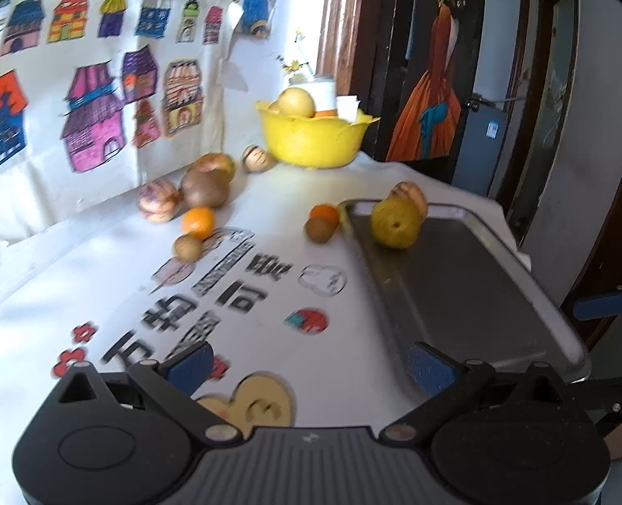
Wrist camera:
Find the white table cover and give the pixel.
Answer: (102, 273)
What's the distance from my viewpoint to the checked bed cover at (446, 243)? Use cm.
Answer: I don't see the checked bed cover anywhere in the frame.
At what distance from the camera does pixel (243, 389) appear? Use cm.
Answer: approximately 16.9 centimeters
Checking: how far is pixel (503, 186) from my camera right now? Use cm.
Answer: approximately 206.8 centimeters
